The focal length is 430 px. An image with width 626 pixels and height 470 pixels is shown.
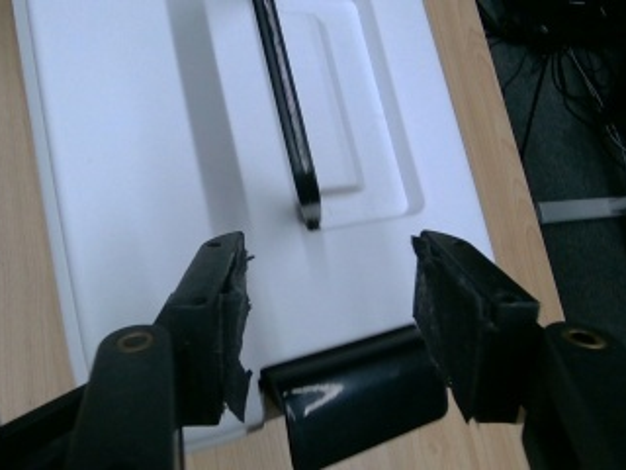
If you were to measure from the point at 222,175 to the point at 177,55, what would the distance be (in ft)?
0.199

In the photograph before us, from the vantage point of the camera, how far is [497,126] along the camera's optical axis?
43.0 cm

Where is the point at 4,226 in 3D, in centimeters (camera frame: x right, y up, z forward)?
(-18.4, 0.5, 24.4)

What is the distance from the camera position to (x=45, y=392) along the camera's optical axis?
9.36 inches

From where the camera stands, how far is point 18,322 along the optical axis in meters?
0.239

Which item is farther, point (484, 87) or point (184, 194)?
point (484, 87)

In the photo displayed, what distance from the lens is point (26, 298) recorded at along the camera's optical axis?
242mm

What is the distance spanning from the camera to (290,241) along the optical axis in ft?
0.631

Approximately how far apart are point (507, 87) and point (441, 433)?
1266mm

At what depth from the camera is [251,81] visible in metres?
0.202

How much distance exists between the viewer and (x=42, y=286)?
24.7 centimetres

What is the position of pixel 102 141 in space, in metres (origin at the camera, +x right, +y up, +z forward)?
(-0.088, 0.039, 0.174)

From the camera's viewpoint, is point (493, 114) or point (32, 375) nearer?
point (32, 375)

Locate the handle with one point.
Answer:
(286, 108)

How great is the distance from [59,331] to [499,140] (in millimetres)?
410

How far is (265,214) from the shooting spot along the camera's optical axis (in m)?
0.191

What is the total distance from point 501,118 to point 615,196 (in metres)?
1.304

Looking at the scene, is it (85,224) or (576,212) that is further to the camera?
(576,212)
